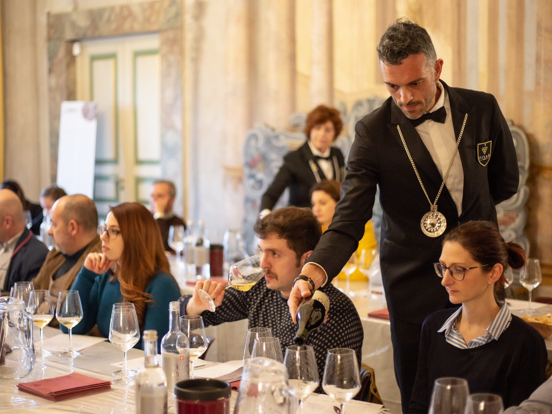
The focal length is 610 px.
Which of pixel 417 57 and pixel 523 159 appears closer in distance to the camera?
pixel 417 57

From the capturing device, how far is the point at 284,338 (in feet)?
7.08

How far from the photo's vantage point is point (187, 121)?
280 inches

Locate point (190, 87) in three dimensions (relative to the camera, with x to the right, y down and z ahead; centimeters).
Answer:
(-100, -139, 706)

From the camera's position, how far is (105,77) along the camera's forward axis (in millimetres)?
7818

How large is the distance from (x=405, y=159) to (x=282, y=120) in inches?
173

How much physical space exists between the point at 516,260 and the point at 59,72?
23.7ft

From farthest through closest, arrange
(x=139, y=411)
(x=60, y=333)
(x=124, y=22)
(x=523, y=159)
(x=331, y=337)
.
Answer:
(x=124, y=22), (x=523, y=159), (x=60, y=333), (x=331, y=337), (x=139, y=411)

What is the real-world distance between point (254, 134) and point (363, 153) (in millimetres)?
4173

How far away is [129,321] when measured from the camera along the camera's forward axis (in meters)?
1.87

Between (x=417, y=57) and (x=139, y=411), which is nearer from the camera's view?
(x=139, y=411)

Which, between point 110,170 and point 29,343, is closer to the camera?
point 29,343

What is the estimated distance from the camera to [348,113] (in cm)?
575

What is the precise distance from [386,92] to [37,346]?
4.25m

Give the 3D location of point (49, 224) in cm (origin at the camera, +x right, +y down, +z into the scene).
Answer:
(-154, 12, 411)

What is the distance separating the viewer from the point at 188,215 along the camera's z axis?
7.10m

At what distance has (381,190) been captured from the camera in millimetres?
2036

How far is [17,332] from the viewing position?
184 cm

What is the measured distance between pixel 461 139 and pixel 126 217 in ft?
4.70

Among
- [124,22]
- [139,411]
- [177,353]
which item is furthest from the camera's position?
[124,22]

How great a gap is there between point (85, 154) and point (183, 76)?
1.67 m

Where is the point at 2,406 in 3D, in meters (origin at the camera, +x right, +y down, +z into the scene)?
(-0.72, 0.53, 1.60)

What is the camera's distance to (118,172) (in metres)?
7.79
